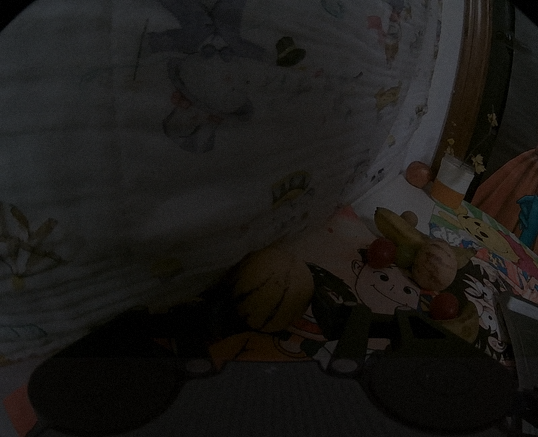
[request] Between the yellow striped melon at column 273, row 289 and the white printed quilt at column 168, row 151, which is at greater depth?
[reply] yellow striped melon
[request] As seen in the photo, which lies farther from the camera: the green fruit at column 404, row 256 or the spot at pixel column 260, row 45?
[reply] green fruit at column 404, row 256
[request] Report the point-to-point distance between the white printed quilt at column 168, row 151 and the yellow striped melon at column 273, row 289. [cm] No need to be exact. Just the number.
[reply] 9
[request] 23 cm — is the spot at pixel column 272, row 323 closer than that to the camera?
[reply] Yep.
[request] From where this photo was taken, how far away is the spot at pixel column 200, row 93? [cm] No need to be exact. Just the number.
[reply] 7
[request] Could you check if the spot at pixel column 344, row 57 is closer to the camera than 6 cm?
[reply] Nope.
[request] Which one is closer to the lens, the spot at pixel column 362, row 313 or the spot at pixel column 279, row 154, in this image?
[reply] spot at pixel column 362, row 313
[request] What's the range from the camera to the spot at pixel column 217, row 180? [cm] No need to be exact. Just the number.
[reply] 9
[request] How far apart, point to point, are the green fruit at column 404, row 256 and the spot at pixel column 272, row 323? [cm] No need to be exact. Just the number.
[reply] 18
